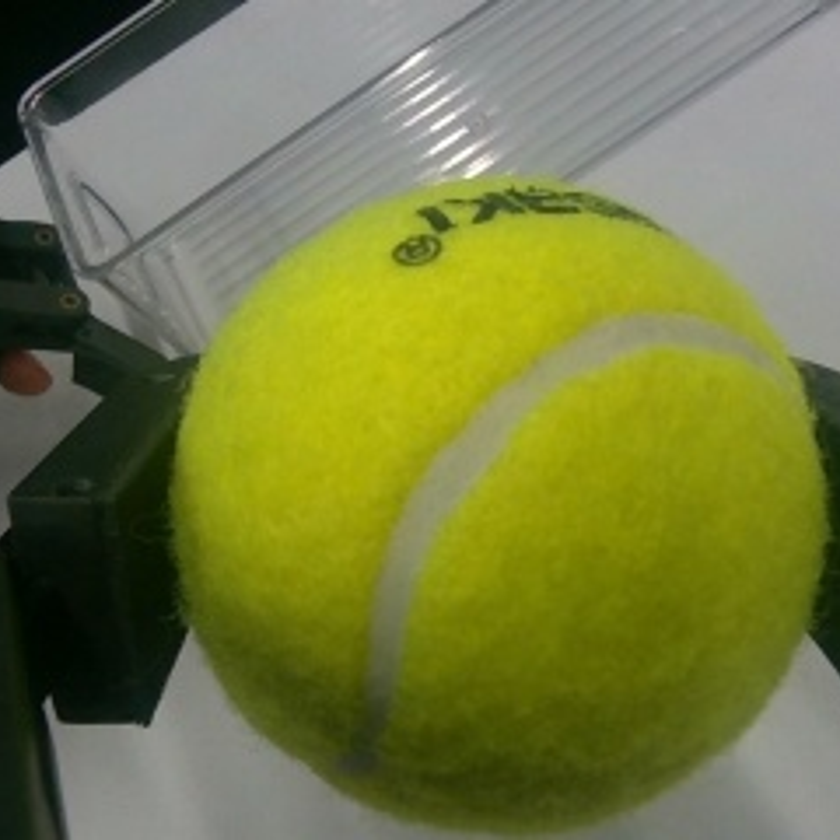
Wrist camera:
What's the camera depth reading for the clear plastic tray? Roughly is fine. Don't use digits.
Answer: Three hundred twenty-four millimetres
